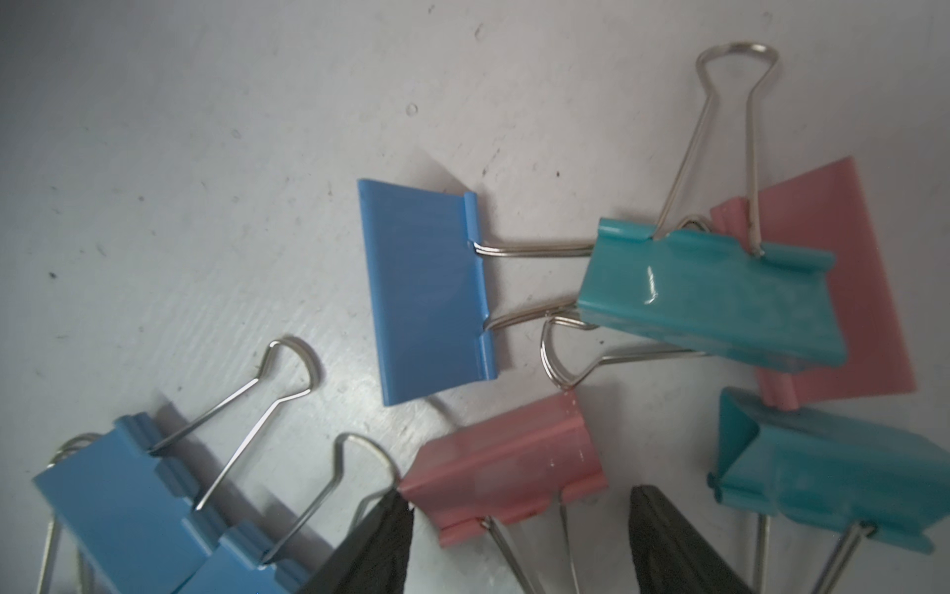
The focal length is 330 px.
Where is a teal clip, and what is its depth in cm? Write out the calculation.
Pixel: (823, 478)
Edge pixels: (817, 527), (844, 417)
Size in the image = sqrt((844 - 817)^2 + (527 - 417)^2) = 113 px
Physical size ≈ 2.7 cm
Depth = focal length * physical size / size in the image = 330 * 2.7 / 113 = 7.9 cm
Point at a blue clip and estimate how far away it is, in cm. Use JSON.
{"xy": [426, 288], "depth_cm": 8.6}
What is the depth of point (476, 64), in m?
0.10
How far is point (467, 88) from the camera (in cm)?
9.9
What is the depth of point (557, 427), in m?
0.08
